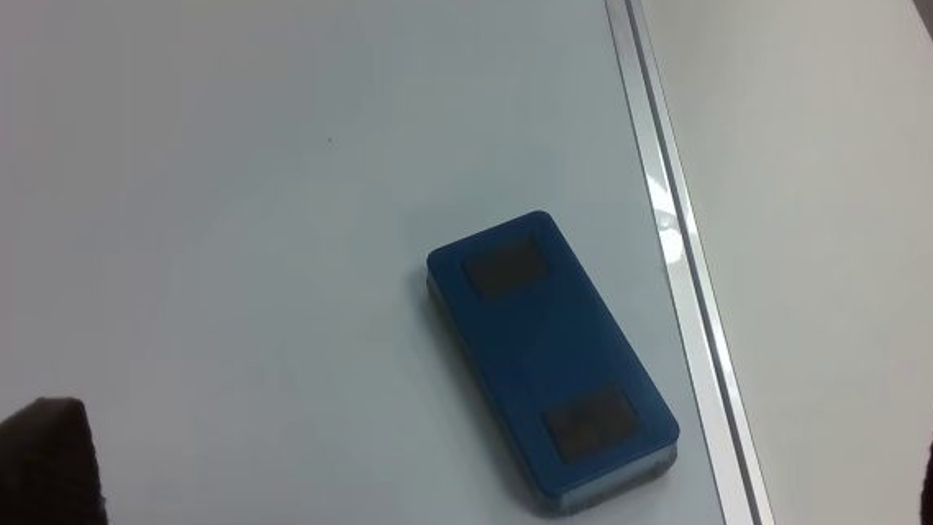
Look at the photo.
Query: How big is the eraser along its longest side (millimetres)?
Result: Roughly 112 millimetres
Query: What would you say the width of the eraser is (millimetres)?
Result: Roughly 57 millimetres
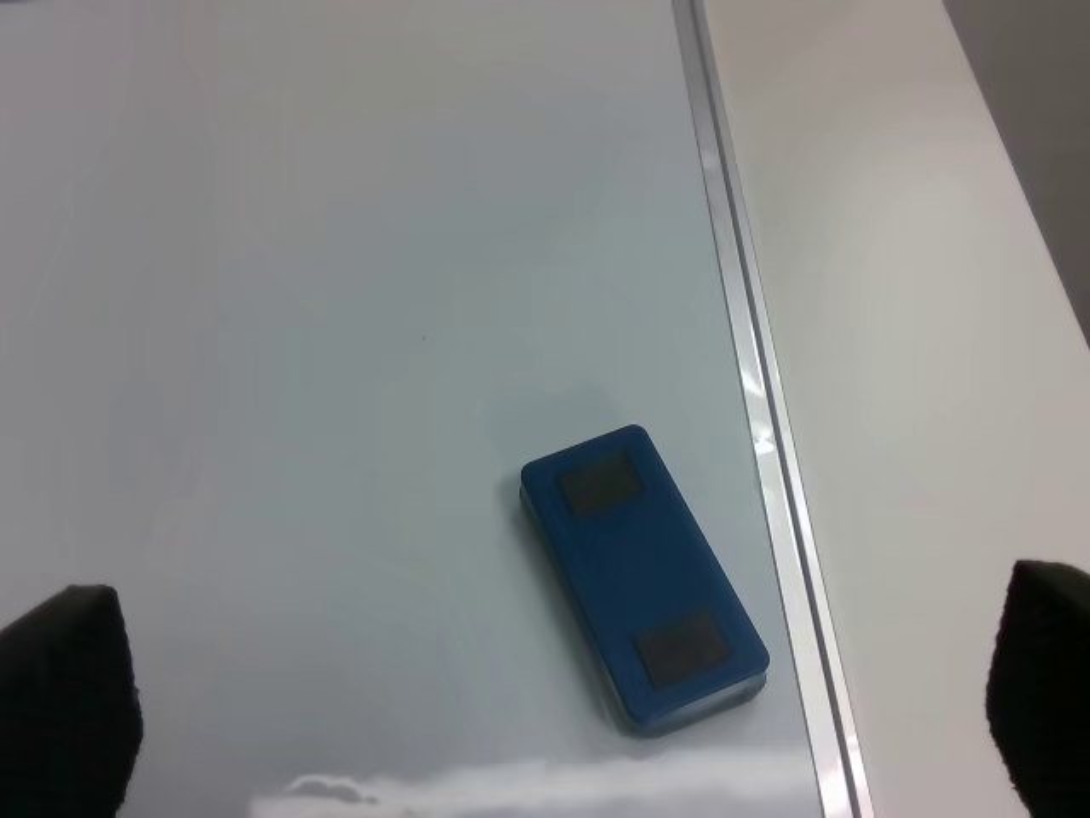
Query: How big is the board eraser along its longest side (millimetres)?
Result: Roughly 112 millimetres
Query: What would you say the width of the board eraser is (millimetres)?
Result: Roughly 56 millimetres
